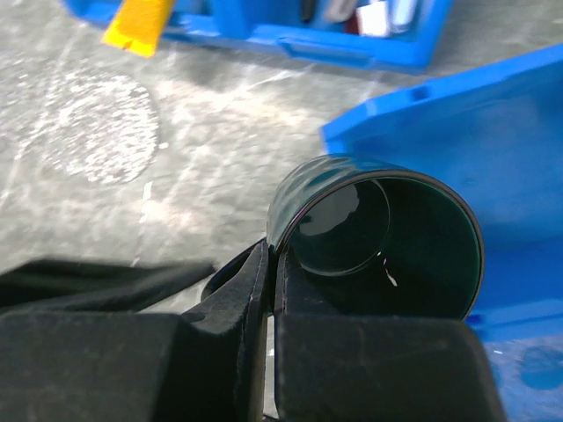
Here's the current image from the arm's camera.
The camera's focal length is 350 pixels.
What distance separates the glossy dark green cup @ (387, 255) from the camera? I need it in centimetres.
It's roughly 20.2 cm from the lens.
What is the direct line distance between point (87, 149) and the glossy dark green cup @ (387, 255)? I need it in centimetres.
34.1 cm
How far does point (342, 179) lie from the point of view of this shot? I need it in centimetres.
Roughly 12.5 cm.
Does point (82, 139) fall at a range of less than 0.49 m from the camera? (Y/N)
Y
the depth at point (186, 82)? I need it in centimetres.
Its depth is about 34.6 cm.
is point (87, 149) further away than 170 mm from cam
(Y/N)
Y
